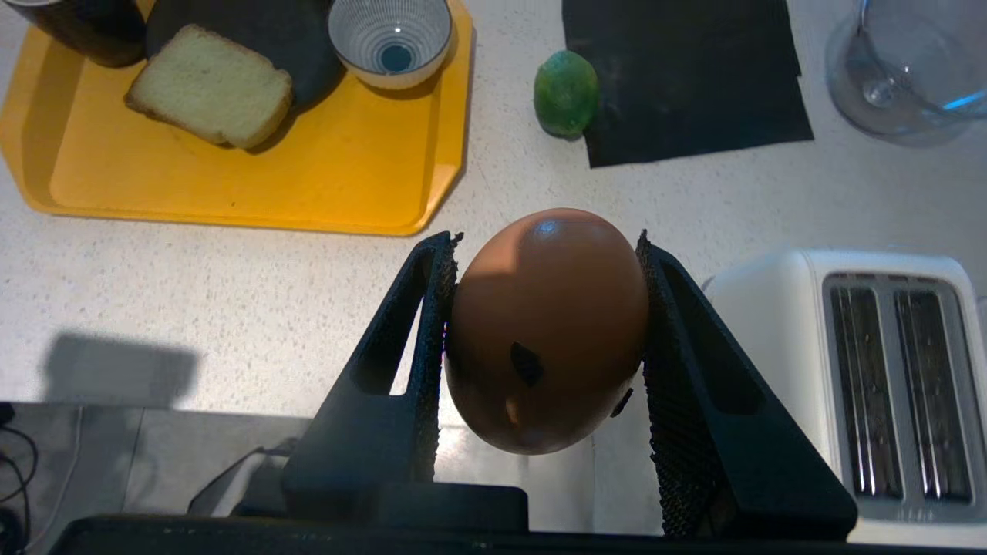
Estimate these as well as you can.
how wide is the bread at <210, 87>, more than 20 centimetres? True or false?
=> False
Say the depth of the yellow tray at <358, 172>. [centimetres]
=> About 47.8 centimetres.
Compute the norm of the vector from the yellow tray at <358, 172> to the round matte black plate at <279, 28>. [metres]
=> Somewhere around 0.178 metres.
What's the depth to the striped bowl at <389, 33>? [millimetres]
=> It's roughly 496 millimetres from the lens.
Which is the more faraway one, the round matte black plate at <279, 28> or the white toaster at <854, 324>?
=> It's the round matte black plate.
